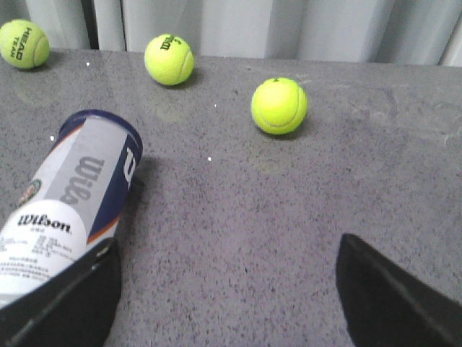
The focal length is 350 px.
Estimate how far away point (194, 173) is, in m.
0.39
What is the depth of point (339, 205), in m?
0.36
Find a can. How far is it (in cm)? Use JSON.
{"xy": [71, 204], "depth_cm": 25.6}
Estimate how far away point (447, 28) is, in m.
0.57
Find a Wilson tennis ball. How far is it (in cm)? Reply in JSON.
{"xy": [279, 101], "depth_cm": 40.4}
